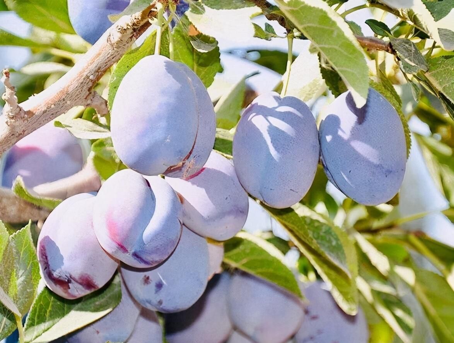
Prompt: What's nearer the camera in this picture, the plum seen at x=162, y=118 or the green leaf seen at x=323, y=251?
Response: The plum.

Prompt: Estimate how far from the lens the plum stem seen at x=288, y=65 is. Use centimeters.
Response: 37.9 centimeters.

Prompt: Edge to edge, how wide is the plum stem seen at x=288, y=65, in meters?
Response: 0.002 meters.

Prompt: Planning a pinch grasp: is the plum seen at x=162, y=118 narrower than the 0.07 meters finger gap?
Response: Yes.

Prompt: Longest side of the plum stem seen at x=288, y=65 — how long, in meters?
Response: 0.027 meters.

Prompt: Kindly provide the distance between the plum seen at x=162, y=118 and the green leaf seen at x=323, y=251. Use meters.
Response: 0.122 meters.

